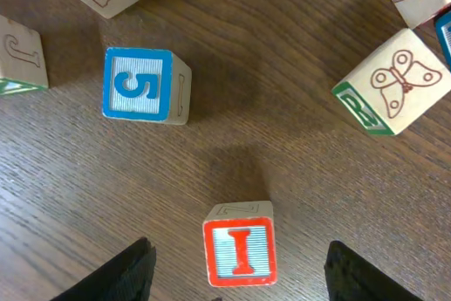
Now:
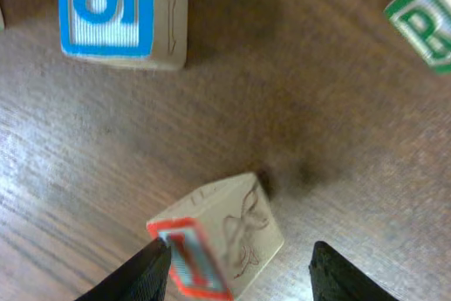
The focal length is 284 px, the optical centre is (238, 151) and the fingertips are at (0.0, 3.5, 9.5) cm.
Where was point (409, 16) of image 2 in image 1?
[345, 97]
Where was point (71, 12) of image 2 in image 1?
[112, 88]
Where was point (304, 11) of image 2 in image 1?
[276, 87]
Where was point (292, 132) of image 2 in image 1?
[268, 174]
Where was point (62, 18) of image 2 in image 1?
[105, 92]
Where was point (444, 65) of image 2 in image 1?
[372, 130]
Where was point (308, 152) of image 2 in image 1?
[280, 189]
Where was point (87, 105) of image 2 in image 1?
[108, 148]
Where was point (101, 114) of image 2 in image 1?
[119, 156]
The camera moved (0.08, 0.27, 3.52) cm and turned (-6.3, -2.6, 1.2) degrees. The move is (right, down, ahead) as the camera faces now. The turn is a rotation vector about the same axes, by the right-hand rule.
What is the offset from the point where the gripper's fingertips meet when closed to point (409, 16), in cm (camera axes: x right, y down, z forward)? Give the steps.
In image 1: (345, 97)
Lens distortion: small
Without the rotation = (345, 97) rotated by (6.3, 2.6, -1.2) degrees = (362, 60)
Shift in x = 362 - 409 = -47 px
Pixels from centre = 362 - 238 = 124 px
Depth = (focal length * move right - pixels from centre * move ahead) / shift = (284 * 0.08 - 124 * 3.52) / (-47) = (22.72 - 436.48) / (-47) = -413.76 / (-47) = 8.8 cm
Right of the camera = (x - centre x) * depth / focal length = (409 - 238) * 8.8 / 284 = 5.3 cm
Down from the camera = (y - centre y) * depth / focal length = (16 - 151) * 8.8 / 284 = -4.2 cm
From the fingertips = (right, down, depth) - fingertips = (5.3, -4.2, 8.8) - (0.0, 3.5, 9.5) = (5.3, -7.7, -0.7) cm
Would the fingertips close on that exact spot? no
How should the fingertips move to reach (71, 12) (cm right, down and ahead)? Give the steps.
In image 1: (112, 88)
Lens distortion: small
Without the rotation = (112, 88) rotated by (6.3, 2.6, -1.2) degrees = (122, 58)
Shift in x = 122 - 71 = 51 px
Pixels from centre = 122 - 238 = -116 px
Depth = (focal length * move right - pixels from centre * move ahead) / shift = (284 * 0.08 - (-116) * 3.52) / 51 = (22.72 - (-408.32)) / 51 = 431.04 / 51 = 8.5 cm
Right of the camera = (x - centre x) * depth / focal length = (71 - 238) * 8.5 / 284 = -5.0 cm
Down from the camera = (y - centre y) * depth / focal length = (12 - 151) * 8.5 / 284 = -4.2 cm
From the fingertips = (right, down, depth) - fingertips = (-5.0, -4.2, 8.5) - (0.0, 3.5, 9.5) = (-5.0, -7.7, -1.0) cm
Would the fingertips close on that exact spot? no
